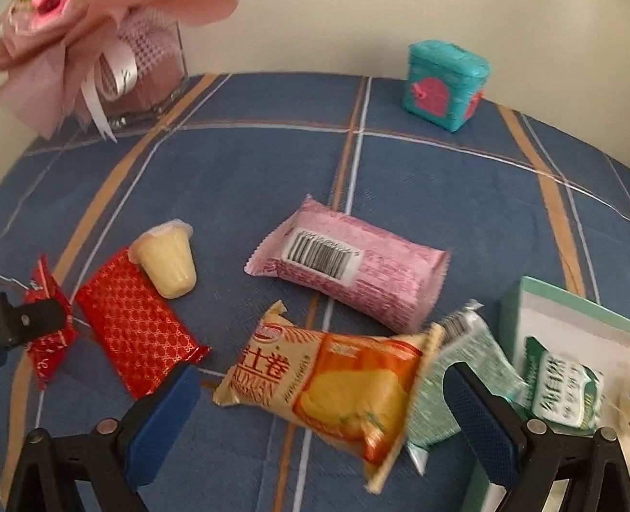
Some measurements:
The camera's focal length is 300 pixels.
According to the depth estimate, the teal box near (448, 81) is 0.237 meters from the camera.
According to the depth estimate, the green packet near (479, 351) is 0.117 meters from the camera.
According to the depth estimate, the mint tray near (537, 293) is 0.152 meters from the camera.
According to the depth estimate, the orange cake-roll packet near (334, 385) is 0.100 meters from the camera.
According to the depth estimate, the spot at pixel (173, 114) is 0.311 meters from the camera.
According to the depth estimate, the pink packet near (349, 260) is 0.154 meters from the camera.
